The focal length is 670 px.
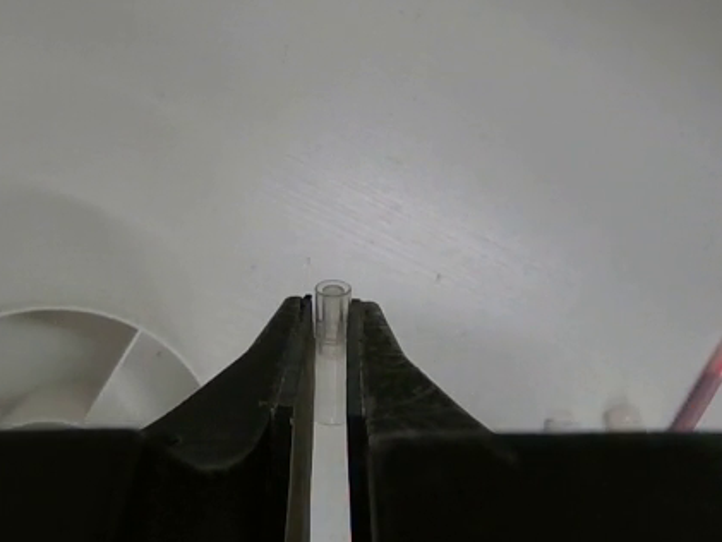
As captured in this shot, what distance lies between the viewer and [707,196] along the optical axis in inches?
20.07

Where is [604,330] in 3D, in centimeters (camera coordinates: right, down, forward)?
(17.4, 4.2, 48.0)

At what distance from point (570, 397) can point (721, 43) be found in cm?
30.4

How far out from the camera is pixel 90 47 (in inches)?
14.83

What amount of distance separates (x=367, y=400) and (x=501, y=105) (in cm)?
40.2

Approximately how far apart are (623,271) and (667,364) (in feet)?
0.257

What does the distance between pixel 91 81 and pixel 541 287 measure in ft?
1.033

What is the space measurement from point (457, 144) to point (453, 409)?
0.376 meters

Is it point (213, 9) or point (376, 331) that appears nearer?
point (376, 331)

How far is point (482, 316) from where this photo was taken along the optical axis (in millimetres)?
451

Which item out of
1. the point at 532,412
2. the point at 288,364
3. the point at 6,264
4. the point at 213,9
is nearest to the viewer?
the point at 288,364

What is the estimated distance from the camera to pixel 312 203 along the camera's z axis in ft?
1.364

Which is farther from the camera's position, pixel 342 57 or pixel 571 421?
pixel 571 421

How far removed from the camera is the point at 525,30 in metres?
0.462

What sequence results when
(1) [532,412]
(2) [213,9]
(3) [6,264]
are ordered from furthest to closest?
(1) [532,412] > (2) [213,9] > (3) [6,264]

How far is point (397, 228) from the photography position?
43.3 centimetres

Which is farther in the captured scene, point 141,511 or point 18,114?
point 18,114

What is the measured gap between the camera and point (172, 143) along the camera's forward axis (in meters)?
0.391

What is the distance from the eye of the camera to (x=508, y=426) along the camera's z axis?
456 millimetres

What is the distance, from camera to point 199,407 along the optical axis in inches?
3.42

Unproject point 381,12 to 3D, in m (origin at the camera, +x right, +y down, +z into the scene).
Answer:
(0.013, -0.169, 0.430)

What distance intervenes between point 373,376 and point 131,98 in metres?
0.336

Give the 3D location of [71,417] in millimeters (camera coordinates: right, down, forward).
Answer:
(-120, 60, 279)
